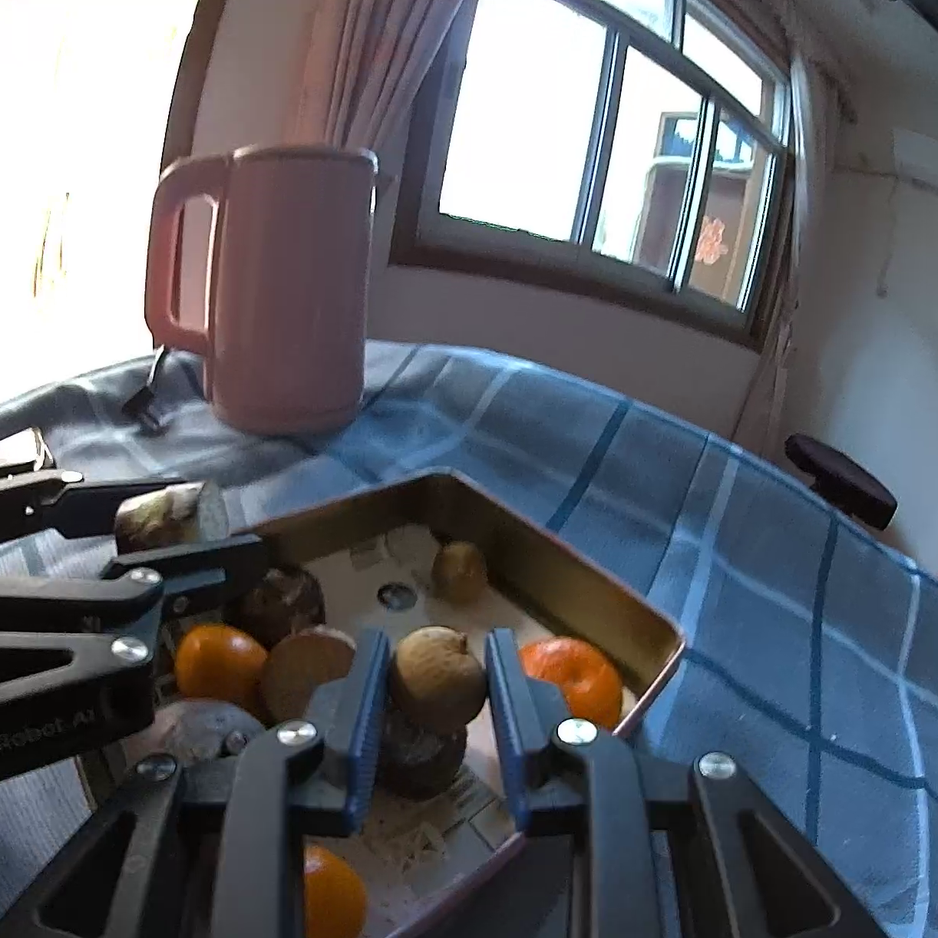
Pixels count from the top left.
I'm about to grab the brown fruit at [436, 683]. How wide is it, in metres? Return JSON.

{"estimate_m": 0.022}

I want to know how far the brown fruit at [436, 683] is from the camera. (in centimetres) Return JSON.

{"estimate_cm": 10.6}

